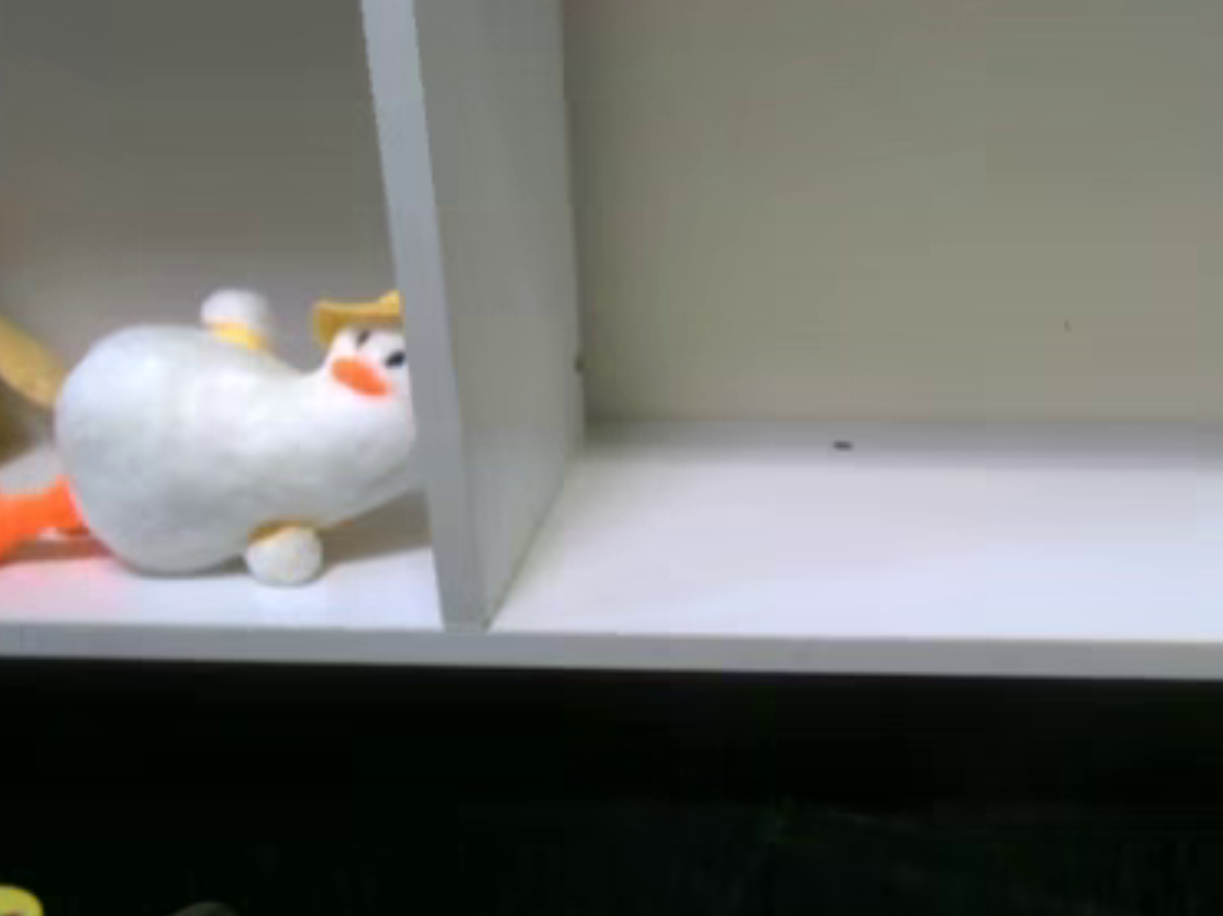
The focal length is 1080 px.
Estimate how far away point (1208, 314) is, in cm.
45.0
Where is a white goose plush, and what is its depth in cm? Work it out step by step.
Pixel: (235, 449)
Edge pixels: (154, 572), (159, 328)
Apparent size = √((159 - 154)² + (572 - 328)²) = 244 px
Physical size ≈ 7.4 cm
Distance from the camera = focal length · physical size / apparent size = 1080 · 7.4 / 244 = 32.8 cm
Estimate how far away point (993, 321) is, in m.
0.454
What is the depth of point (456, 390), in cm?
28.9
